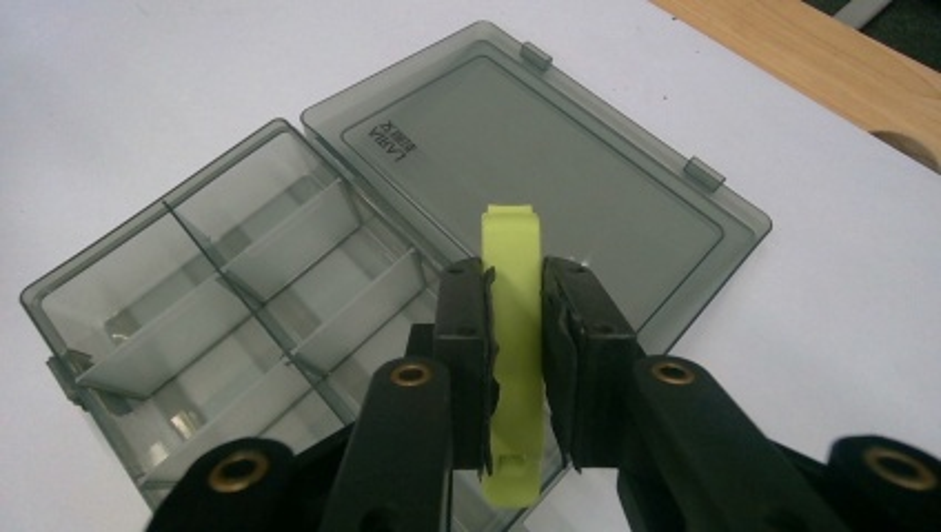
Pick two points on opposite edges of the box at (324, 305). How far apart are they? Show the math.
Physical span ≈ 27.6 cm
Edges: (94, 417), (659, 144)
Span in the image = sqrt((659 - 94)^2 + (417 - 144)^2) = 627 px
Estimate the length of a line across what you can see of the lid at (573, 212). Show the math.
Physical span ≈ 20.5 cm
Edges: (375, 76), (705, 304)
Span in the image = sqrt((705 - 375)^2 + (304 - 76)^2) = 401 px
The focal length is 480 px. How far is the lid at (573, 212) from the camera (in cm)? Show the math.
Depth = focal length * physical span / span in the image = 480 * 20.5 / 401 = 24.5 cm
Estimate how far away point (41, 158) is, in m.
0.270
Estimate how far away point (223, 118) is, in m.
0.279
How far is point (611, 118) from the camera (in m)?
0.259
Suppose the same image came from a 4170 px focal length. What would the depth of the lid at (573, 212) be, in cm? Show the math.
Depth = focal length * physical span / span in the image = 4170 * 20.5 / 401 = 213.2 cm
